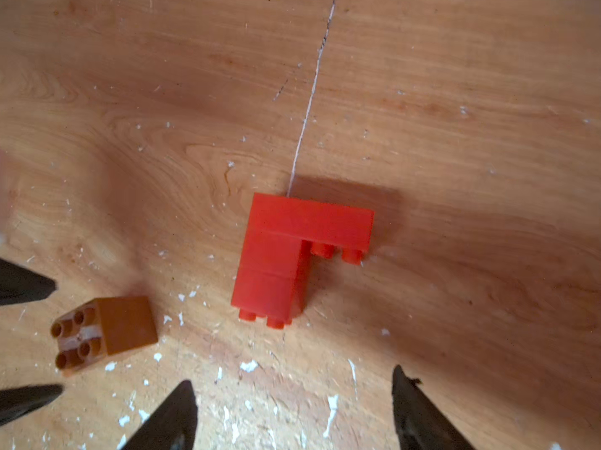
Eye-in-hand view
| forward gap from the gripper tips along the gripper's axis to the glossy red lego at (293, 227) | 6.8 centimetres |
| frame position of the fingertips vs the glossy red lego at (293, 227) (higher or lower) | lower |
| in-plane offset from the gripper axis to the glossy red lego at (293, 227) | left by 0.2 centimetres, up by 2.6 centimetres |
